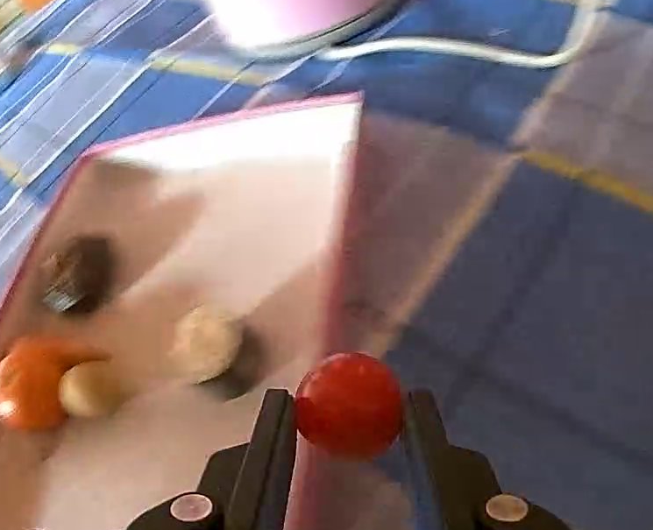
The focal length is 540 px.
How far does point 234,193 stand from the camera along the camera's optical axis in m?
0.280

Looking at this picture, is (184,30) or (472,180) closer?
(472,180)

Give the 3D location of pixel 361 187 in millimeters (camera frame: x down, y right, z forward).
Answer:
(-37, 17, 257)

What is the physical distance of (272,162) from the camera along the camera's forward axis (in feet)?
0.936

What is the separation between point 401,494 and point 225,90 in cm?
28.9

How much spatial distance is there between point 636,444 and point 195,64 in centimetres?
39.2

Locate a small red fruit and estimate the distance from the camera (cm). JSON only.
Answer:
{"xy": [351, 406], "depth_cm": 11.6}

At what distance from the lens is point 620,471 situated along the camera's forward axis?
151 millimetres

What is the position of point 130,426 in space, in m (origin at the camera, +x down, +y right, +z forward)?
(0.069, -0.084, 0.213)

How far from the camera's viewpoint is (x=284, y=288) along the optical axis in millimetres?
232

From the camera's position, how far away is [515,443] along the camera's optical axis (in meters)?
0.169

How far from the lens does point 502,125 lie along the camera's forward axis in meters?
0.253

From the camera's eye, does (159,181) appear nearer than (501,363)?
No

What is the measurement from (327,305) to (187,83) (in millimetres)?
273

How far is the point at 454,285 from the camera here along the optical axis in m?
0.211

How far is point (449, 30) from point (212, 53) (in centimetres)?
19.0

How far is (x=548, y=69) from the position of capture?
0.882 ft
